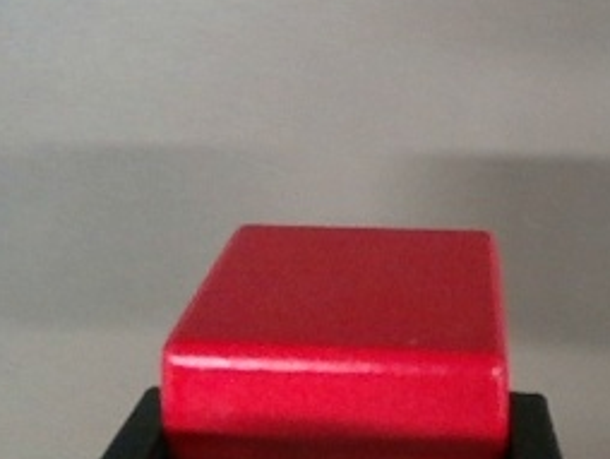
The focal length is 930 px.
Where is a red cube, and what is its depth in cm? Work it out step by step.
Position in the image: (335, 371)
Edges: (165, 425), (508, 437)
Size in pixels = sqrt((508 - 165)^2 + (437 - 425)^2) = 343 px
Actual size ≈ 5.0 cm
Distance = focal length * actual size / size in pixels = 930 * 5.0 / 343 = 13.6 cm
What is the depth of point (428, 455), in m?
0.135
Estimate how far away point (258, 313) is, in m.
0.145
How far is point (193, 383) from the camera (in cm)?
13.5
